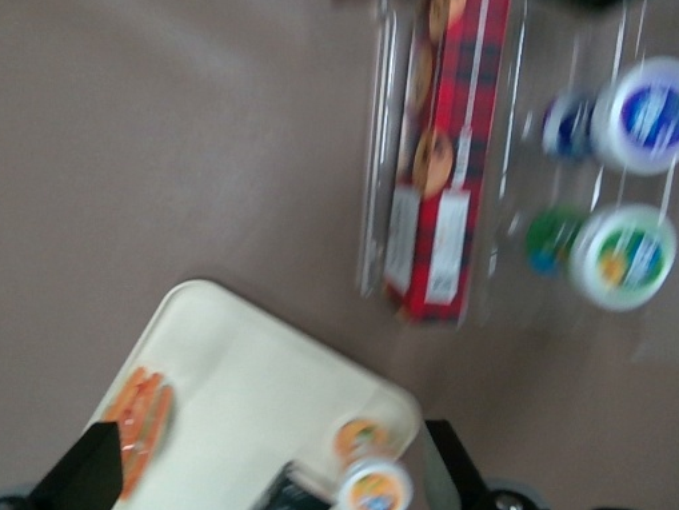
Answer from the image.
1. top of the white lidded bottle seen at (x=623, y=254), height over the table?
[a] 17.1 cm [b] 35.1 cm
a
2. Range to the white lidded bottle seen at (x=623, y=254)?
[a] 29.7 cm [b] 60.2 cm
a
